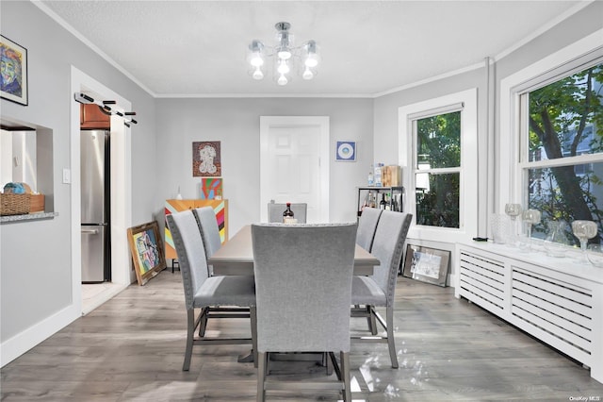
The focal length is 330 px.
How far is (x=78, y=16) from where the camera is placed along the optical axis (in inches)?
101

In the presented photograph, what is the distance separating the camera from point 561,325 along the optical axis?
2133 millimetres

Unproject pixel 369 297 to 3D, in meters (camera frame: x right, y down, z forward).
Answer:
(0.41, 0.58, 1.96)

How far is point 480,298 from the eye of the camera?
3.00 metres

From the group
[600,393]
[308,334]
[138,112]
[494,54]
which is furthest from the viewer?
[138,112]

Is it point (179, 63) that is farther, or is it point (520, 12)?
point (179, 63)

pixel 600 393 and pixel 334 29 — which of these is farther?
pixel 334 29

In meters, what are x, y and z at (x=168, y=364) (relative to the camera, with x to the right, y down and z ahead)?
(-0.84, 1.03, 2.06)

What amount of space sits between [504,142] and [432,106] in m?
1.01

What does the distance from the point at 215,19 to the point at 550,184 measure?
3.16 meters

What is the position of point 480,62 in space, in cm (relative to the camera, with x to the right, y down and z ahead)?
(194, -150, 354)

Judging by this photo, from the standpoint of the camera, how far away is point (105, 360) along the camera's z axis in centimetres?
212

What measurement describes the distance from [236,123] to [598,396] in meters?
4.40

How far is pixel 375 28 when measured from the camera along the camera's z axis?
2766mm

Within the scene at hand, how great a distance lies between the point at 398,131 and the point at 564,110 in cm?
190

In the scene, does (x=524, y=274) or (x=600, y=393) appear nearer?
(x=600, y=393)

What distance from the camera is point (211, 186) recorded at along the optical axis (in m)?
4.59

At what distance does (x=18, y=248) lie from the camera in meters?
2.18

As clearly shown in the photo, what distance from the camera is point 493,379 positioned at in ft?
6.22

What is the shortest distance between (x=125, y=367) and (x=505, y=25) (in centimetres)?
384

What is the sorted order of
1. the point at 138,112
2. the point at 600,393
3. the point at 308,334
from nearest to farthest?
1. the point at 308,334
2. the point at 600,393
3. the point at 138,112

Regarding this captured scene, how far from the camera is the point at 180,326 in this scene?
8.70ft

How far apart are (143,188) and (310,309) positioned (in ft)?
11.6
